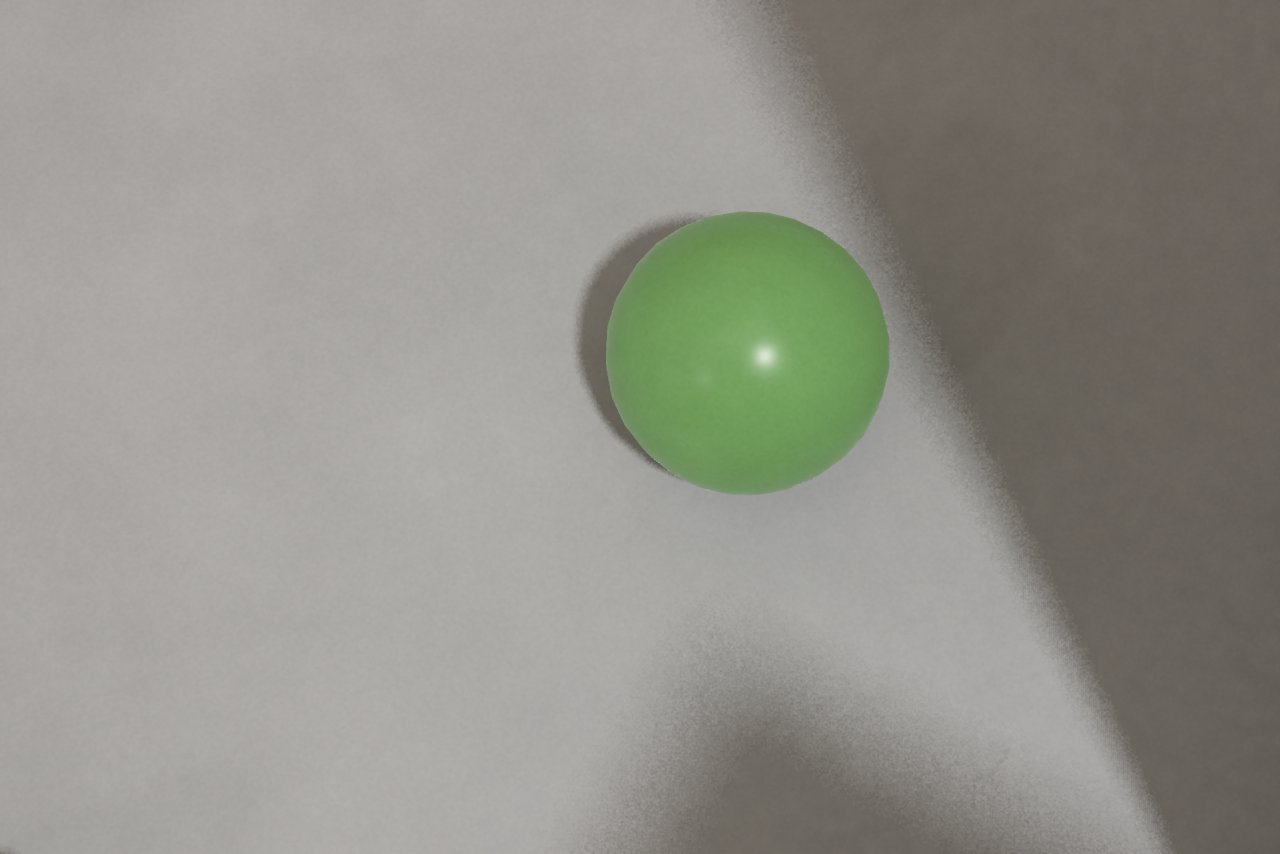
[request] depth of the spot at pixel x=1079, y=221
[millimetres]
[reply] Approximately 287mm
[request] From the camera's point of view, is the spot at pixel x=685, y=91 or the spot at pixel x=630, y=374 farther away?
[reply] The spot at pixel x=685, y=91
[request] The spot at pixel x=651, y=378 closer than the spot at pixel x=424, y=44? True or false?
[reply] True
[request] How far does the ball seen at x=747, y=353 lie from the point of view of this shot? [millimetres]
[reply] Approximately 238mm
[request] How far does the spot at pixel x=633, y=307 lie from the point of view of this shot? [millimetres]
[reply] Approximately 247mm
